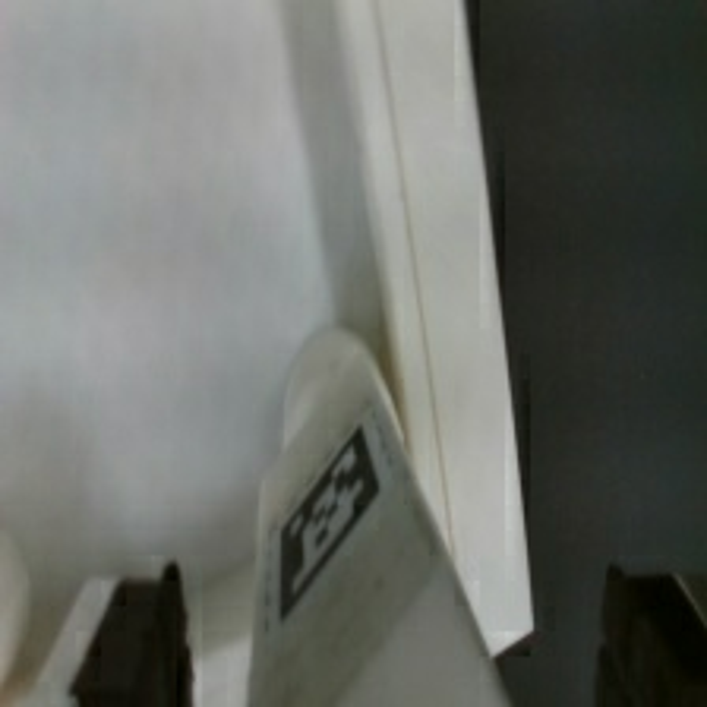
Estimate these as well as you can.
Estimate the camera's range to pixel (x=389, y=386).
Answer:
150 mm
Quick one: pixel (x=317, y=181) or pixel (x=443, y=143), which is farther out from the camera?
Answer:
Pixel (x=317, y=181)
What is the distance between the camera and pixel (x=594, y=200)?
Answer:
165 mm
